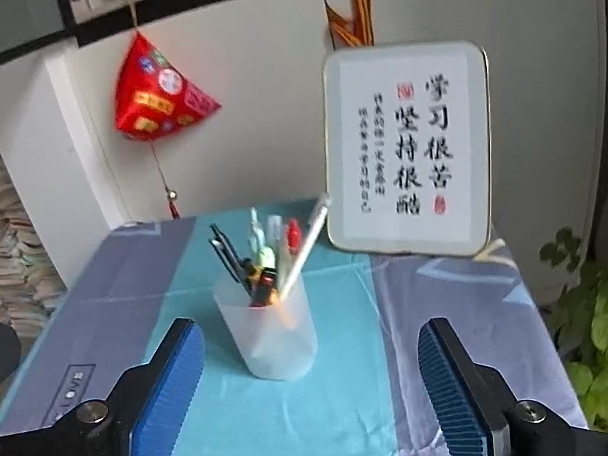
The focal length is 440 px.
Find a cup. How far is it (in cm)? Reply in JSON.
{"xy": [274, 337], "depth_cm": 35.0}
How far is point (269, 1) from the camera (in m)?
0.693
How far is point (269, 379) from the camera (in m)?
0.380
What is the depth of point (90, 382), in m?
0.402
